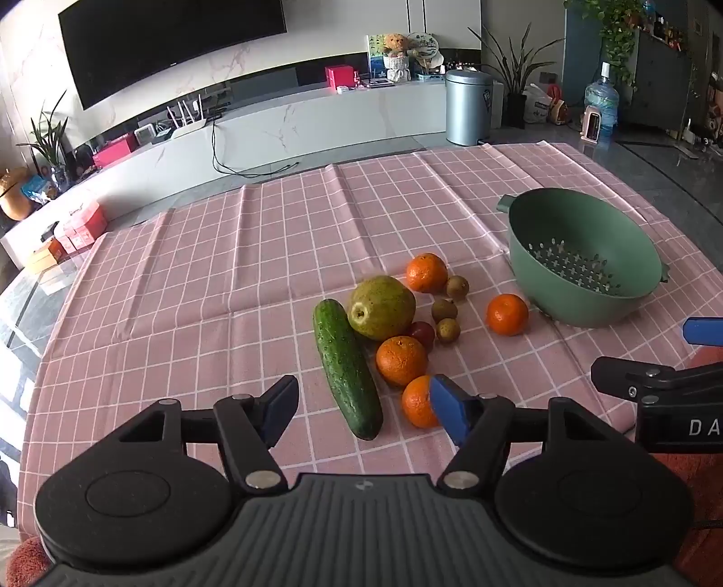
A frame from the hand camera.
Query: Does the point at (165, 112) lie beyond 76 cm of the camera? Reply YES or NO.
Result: YES
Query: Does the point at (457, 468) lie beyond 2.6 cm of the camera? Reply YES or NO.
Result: YES
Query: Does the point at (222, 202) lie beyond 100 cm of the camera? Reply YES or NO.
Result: NO
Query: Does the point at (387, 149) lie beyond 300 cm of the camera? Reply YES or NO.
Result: NO
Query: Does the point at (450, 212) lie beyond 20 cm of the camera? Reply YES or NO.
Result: YES
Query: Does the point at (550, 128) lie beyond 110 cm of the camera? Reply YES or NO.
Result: YES
